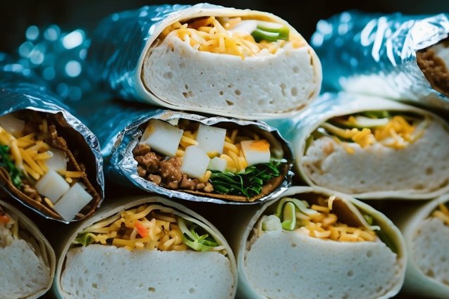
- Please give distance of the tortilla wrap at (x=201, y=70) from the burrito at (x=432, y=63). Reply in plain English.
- Around 4.2 inches, point to point.
